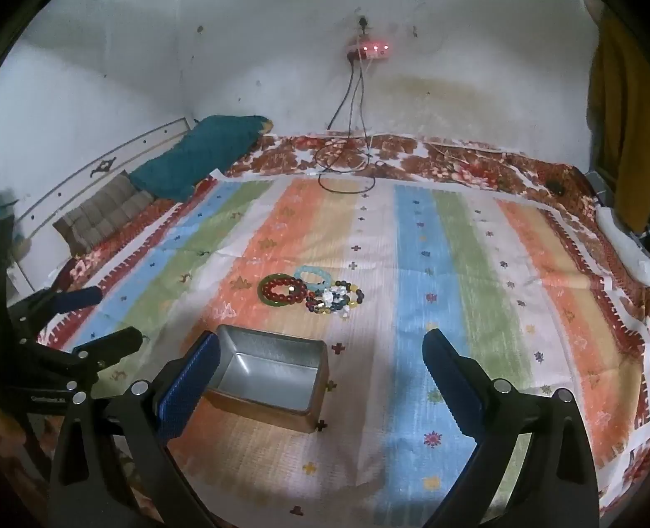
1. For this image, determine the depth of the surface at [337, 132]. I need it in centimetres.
102
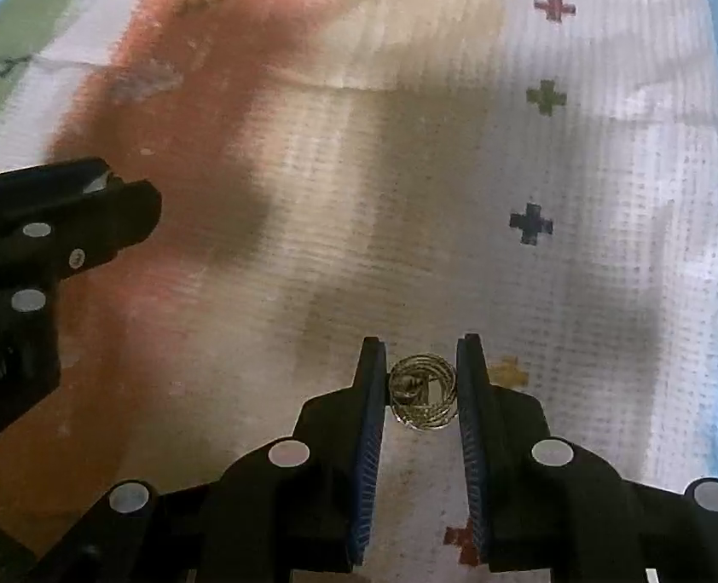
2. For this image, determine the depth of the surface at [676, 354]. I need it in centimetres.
16
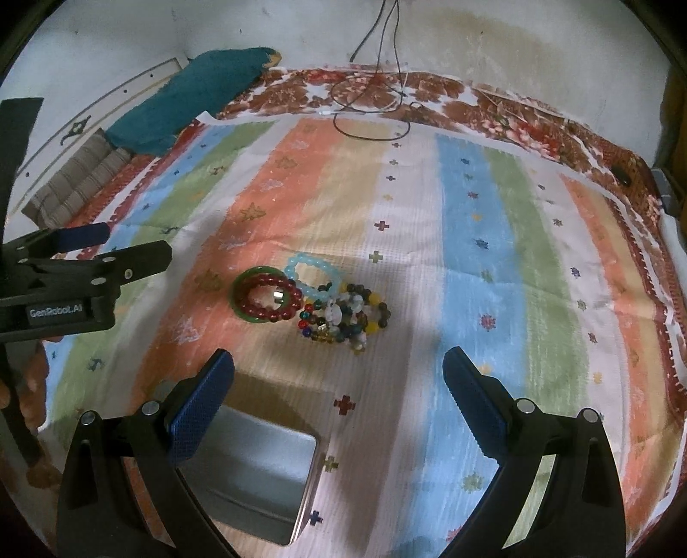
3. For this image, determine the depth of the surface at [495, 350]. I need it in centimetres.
24
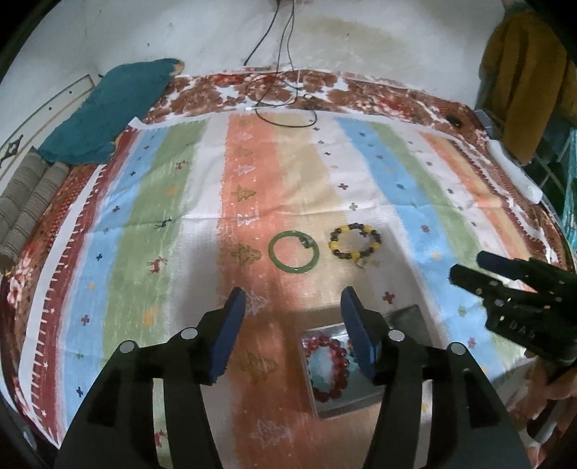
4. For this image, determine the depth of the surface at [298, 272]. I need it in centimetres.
30
